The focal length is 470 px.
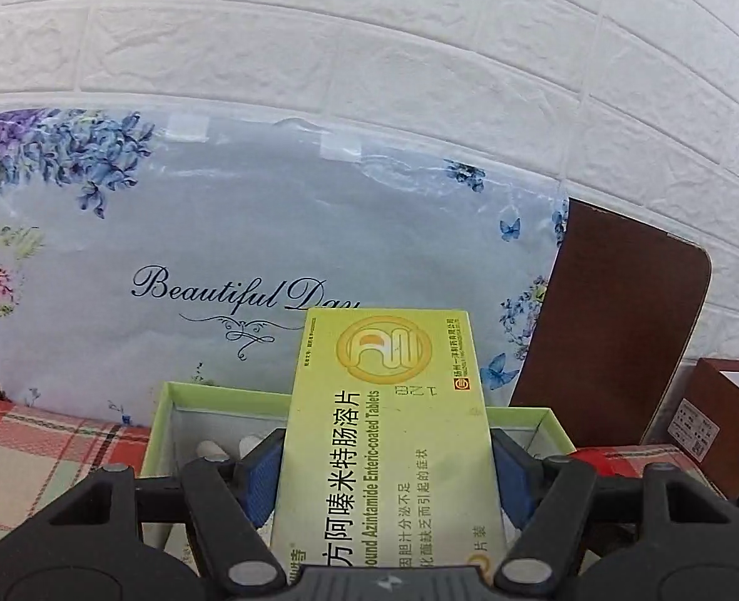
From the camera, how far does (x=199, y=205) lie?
304 millimetres

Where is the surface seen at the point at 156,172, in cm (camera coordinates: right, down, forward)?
(-14.7, -9.0, 29.1)

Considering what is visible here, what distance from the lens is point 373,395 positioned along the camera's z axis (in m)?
0.139

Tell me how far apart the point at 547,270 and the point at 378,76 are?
20.5 cm

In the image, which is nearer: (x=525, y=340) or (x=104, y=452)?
(x=104, y=452)

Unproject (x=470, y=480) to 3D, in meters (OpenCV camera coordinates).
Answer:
(0.027, 0.048, 0.117)

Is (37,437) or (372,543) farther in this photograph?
(37,437)

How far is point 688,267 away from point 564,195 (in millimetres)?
175

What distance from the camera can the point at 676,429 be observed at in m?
0.467

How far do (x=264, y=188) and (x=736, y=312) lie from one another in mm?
562

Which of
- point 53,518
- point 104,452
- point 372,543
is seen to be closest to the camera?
point 53,518

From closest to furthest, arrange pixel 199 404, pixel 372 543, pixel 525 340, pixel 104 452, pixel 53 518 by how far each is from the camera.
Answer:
pixel 53 518
pixel 372 543
pixel 199 404
pixel 104 452
pixel 525 340

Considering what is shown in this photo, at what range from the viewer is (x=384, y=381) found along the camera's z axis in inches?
5.60

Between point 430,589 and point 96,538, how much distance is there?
2.14 inches

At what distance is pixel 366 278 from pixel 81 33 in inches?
11.74

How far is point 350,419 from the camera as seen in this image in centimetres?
13.3

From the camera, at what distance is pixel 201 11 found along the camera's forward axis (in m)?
0.272

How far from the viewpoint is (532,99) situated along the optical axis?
331 mm

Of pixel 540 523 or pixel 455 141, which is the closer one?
pixel 540 523

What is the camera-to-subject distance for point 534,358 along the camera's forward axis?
1.307 ft

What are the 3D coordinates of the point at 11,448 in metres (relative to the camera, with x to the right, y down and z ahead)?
(-0.295, 0.115, 0.283)

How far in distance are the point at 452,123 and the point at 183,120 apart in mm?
196

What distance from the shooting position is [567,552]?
0.061m
